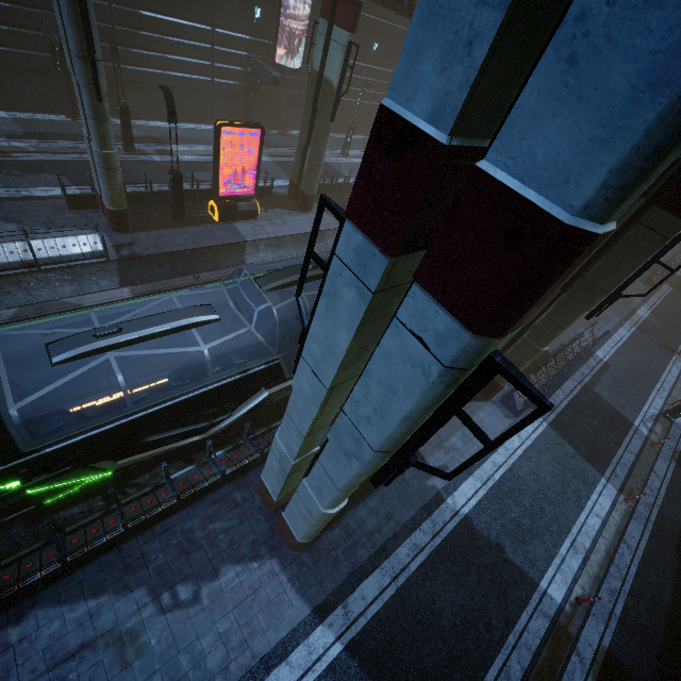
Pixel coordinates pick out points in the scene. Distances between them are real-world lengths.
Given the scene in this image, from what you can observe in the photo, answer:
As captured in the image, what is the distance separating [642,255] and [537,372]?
8.03 metres

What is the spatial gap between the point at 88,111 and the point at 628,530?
1007 inches

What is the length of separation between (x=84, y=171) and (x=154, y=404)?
691 inches

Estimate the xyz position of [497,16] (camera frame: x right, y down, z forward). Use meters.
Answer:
(1.02, -2.10, 2.21)

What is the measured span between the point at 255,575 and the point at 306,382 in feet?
21.3

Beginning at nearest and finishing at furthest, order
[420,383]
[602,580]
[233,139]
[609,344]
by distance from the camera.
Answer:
[420,383] < [602,580] < [609,344] < [233,139]

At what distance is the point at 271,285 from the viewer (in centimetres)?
895

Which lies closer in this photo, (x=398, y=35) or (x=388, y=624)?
(x=388, y=624)

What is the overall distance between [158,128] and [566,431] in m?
31.2

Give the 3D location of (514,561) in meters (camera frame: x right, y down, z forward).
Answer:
(5.66, 7.19, 11.09)

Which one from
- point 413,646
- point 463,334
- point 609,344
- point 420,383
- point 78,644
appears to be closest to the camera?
point 463,334

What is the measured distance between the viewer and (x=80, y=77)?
11.5m

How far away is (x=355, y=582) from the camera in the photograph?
9.42 meters

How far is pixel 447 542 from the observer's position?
10.9 m

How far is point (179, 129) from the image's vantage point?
976 inches

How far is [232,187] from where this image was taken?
2003cm

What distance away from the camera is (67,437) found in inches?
267

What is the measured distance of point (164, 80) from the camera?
2309 cm

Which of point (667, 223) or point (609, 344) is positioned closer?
point (667, 223)

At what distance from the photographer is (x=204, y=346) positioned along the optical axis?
7961mm

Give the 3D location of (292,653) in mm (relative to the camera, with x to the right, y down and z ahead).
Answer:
(-1152, 7456, 8102)

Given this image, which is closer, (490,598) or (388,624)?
(388,624)

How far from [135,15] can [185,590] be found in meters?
29.1
